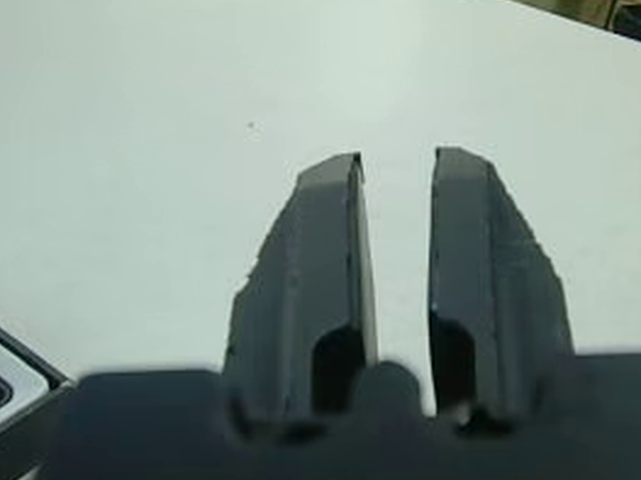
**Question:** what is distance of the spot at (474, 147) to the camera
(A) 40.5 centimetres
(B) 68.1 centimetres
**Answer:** A

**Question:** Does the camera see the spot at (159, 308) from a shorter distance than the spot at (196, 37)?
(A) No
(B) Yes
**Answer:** B

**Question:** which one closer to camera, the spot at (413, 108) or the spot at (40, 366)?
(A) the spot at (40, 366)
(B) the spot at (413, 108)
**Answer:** A

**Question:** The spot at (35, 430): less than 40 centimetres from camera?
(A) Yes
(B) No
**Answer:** A

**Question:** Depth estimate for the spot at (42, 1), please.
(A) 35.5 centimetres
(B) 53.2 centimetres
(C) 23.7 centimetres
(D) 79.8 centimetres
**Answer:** B

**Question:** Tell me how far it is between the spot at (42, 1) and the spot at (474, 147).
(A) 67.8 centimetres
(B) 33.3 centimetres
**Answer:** B

